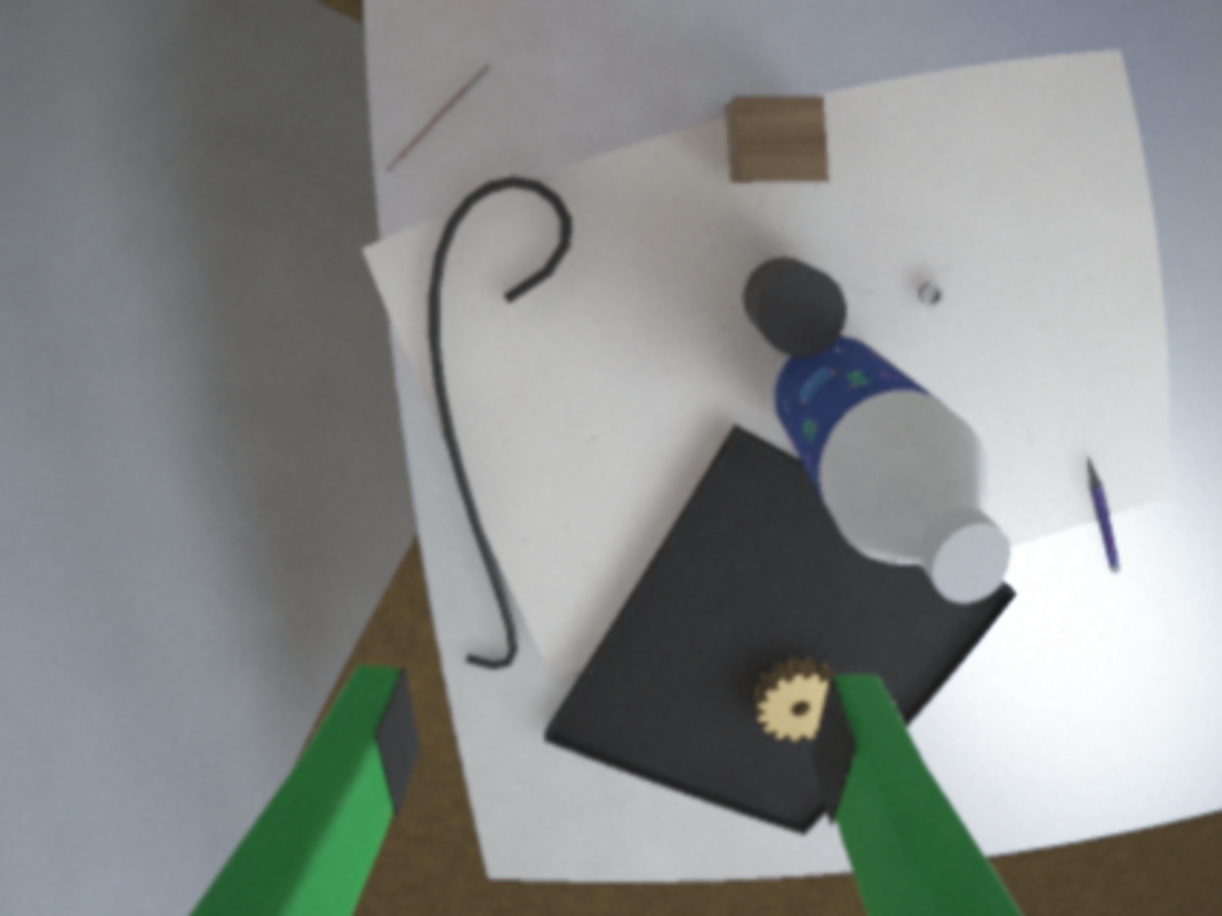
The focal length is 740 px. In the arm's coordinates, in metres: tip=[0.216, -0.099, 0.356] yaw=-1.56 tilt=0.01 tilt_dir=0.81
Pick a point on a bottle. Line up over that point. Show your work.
Bottle: at (894, 465)
Where the gripper would land: (627, 326)
Error right in the picture ≈ 0.100 m
Error up in the picture ≈ -0.014 m
Picture right, in the arm's axes = (cos(yaw), sin(yaw)) = (cos(-1.56), sin(-1.56)) = (0.011, -1.000)
Picture up, in the arm's axes = (-sin(yaw), cos(yaw)) = (1.000, 0.011)
Move = error right · picture right + error up · picture up = 0.100 · (0.011, -1.000) + (-0.014) · (1.000, 0.011) = (-0.013, -0.100) m
Target = tip + move = (0.216, -0.099) + (-0.013, -0.100) = (0.203, -0.199) m
Distance to move = √((-0.013)² + (-0.100)²) = 0.101 m
Already lined up (within 0.02 m)? 0.101 ≥ 0.02, so no
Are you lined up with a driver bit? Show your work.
Driver bit: at (436, 121)
Where the gripper would land: (627, 326)
Error right in the picture ≈ -0.104 m
Error up in the picture ≈ 0.118 m
Picture right, in the arm's axes = (cos(yaw), sin(yaw)) = (cos(-1.56), sin(-1.56)) = (0.011, -1.000)
Picture up, in the arm's axes = (-sin(yaw), cos(yaw)) = (1.000, 0.011)
Move = error right · picture right + error up · picture up = -0.104 · (0.011, -1.000) + 0.118 · (1.000, 0.011) = (0.117, 0.105) m
Target = tip + move = (0.216, -0.099) + (0.117, 0.105) = (0.333, 0.006) m
Distance to move = √(0.117² + 0.105²) = 0.157 m
Lined up (within 0.02 m)? 0.157 ≥ 0.02, so no
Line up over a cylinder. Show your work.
Cylinder: at (794, 307)
Where the gripper would land: (627, 326)
Error right in the picture ≈ 0.082 m
Error up in the picture ≈ 0.022 m
Picture right, in the arm's axes = (cos(yaw), sin(yaw)) = (cos(-1.56), sin(-1.56)) = (0.011, -1.000)
Picture up, in the arm's axes = (-sin(yaw), cos(yaw)) = (1.000, 0.011)
Move = error right · picture right + error up · picture up = 0.082 · (0.011, -1.000) + 0.022 · (1.000, 0.011) = (0.023, -0.082) m
Target = tip + move = (0.216, -0.099) + (0.023, -0.082) = (0.239, -0.181) m
Distance to move = √(0.023² + (-0.082)²) = 0.085 m
Already lined up (within 0.02 m)? 0.085 ≥ 0.02, so no
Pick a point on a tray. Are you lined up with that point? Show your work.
Tray: at (745, 616)
Where the gripper would land: (627, 326)
Error right in the picture ≈ 0.082 m
Error up in the picture ≈ -0.187 m
Picture right, in the arm's axes = (cos(yaw), sin(yaw)) = (cos(-1.56), sin(-1.56)) = (0.011, -1.000)
Picture up, in the arm's axes = (-sin(yaw), cos(yaw)) = (1.000, 0.011)
Move = error right · picture right + error up · picture up = 0.082 · (0.011, -1.000) + (-0.187) · (1.000, 0.011) = (-0.186, -0.084) m
Target = tip + move = (0.216, -0.099) + (-0.186, -0.084) = (0.030, -0.183) m
Distance to move = √((-0.186)² + (-0.084)²) = 0.204 m
Lined up (within 0.02 m)? 0.204 ≥ 0.02, so no
